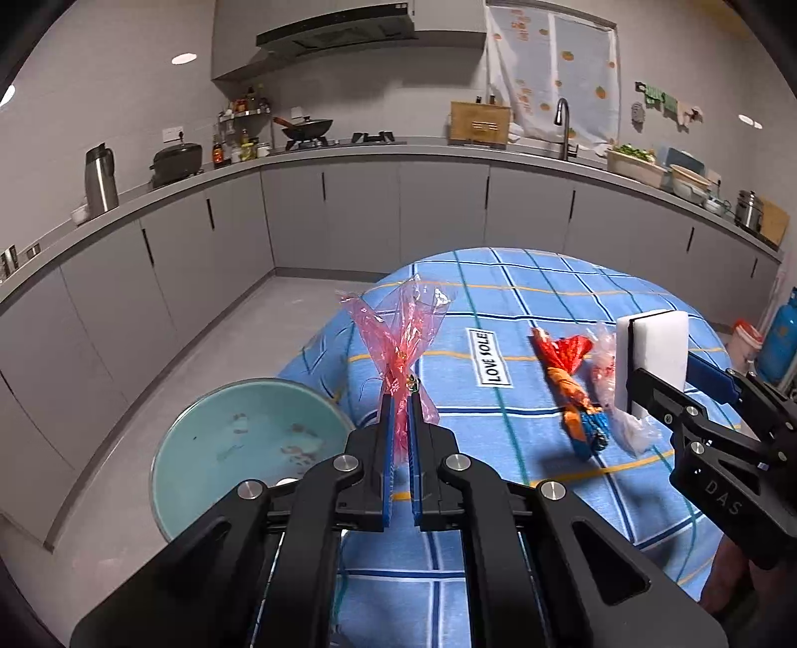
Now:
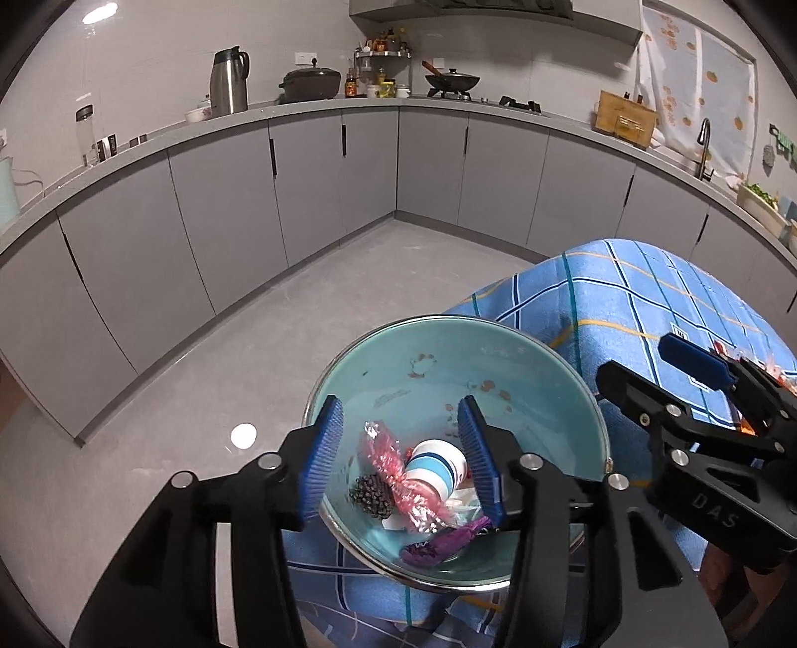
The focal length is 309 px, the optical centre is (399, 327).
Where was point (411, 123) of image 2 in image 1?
[272, 181]
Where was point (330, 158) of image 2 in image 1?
[200, 234]
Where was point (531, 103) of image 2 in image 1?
[383, 133]
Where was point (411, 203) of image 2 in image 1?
[287, 257]
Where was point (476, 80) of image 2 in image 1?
[329, 123]
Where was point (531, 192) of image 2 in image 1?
[393, 220]
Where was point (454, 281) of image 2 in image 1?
hidden
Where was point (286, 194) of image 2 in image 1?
[166, 279]
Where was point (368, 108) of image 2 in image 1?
[229, 177]
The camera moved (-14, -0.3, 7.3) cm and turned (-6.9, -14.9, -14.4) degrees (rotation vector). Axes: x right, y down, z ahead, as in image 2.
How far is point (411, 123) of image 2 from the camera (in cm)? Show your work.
Same point in image 1: (272, 181)
Lens distortion: too large to triangulate
Estimated depth: about 139.2 cm
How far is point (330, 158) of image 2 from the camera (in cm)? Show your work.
Same point in image 1: (200, 234)
Lens distortion: too large to triangulate
Estimated depth: about 117.4 cm
